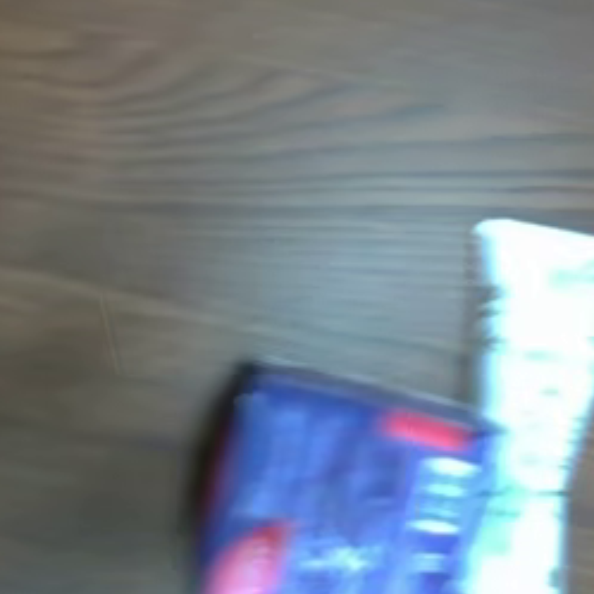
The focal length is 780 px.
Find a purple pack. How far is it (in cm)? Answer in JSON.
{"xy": [344, 499], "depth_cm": 34.1}
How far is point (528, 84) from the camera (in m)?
0.399
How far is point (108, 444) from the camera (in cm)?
39.4
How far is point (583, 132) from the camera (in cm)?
40.1
